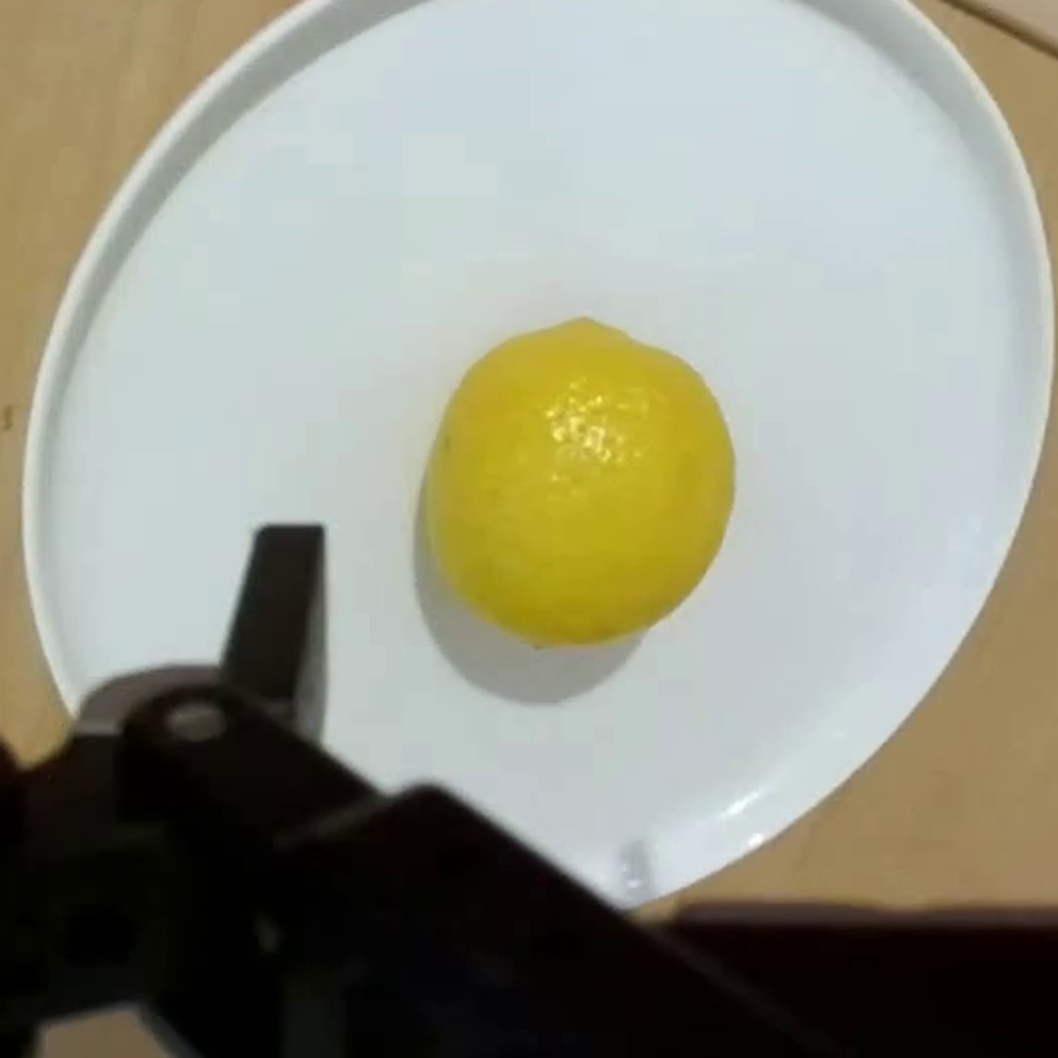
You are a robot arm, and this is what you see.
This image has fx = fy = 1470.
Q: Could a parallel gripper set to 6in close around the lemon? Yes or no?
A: Yes
